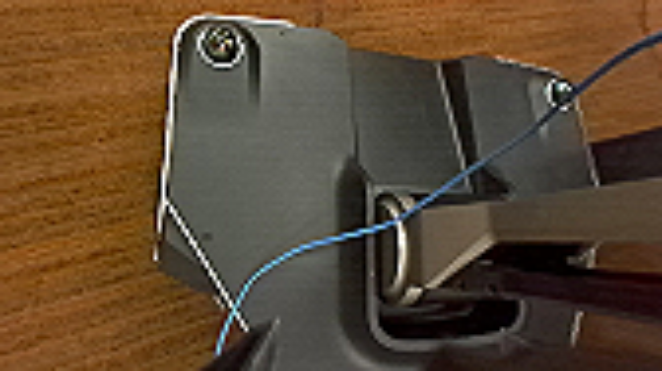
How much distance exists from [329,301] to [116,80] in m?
0.591

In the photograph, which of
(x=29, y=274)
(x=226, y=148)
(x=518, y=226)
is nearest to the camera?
(x=518, y=226)

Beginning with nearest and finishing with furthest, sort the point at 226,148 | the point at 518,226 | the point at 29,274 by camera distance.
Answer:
the point at 518,226 → the point at 226,148 → the point at 29,274

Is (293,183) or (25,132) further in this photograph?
(25,132)

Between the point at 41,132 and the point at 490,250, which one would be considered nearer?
the point at 490,250

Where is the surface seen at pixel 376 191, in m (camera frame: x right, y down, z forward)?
(0.051, 0.007, 0.403)

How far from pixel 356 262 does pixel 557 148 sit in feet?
1.391

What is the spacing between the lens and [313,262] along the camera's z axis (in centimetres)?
39.9

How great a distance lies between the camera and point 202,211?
0.392 meters

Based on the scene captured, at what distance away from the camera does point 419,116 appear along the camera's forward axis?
21.28 inches

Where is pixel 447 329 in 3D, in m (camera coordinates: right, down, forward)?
(0.142, 0.175, 0.435)

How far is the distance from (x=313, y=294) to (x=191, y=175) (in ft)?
0.617

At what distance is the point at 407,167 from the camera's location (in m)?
0.504

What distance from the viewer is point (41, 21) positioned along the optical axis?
0.578 meters

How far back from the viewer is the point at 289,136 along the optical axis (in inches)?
17.29

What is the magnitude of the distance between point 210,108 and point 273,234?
0.546ft

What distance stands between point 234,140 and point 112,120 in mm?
385

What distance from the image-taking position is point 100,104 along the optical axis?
2.181ft

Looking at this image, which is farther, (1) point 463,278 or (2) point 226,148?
(2) point 226,148

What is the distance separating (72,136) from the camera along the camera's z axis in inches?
25.68

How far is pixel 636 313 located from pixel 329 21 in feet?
2.182

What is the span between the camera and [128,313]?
2.004 ft

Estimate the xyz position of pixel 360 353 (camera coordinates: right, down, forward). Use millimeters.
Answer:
(32, 179, 382)
